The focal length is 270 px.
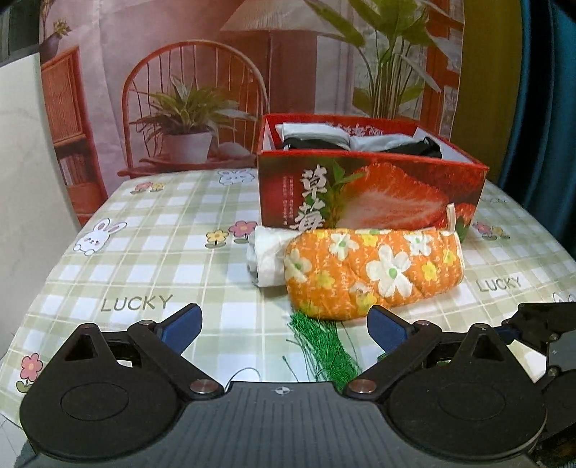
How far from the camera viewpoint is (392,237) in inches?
10.83

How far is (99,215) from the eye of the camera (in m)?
0.423

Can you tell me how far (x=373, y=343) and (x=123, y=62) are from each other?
0.787 m

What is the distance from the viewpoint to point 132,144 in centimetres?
63.3

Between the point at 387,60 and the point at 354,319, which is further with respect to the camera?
the point at 387,60

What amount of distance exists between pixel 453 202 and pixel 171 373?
0.361 metres

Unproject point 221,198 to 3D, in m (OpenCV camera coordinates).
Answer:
(-0.109, -0.075, 0.458)

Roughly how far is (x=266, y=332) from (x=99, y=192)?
783mm

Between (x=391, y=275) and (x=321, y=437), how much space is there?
23.4 cm

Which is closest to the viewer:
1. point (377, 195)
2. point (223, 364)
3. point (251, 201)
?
point (223, 364)

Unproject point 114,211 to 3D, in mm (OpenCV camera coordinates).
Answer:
(-317, -56, 431)

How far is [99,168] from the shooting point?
0.666m

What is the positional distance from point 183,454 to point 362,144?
0.442 metres

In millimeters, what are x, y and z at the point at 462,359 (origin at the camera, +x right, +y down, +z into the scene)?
(53, 35, 62)

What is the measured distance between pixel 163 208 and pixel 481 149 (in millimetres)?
840

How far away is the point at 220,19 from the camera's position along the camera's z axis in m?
0.444

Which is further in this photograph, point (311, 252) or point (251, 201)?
point (251, 201)

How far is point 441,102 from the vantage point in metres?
0.539

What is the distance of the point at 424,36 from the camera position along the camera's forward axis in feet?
1.431

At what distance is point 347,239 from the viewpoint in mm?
269

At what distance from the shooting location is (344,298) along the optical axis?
0.245 m

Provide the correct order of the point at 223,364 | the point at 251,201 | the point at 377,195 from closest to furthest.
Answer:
the point at 223,364 < the point at 377,195 < the point at 251,201
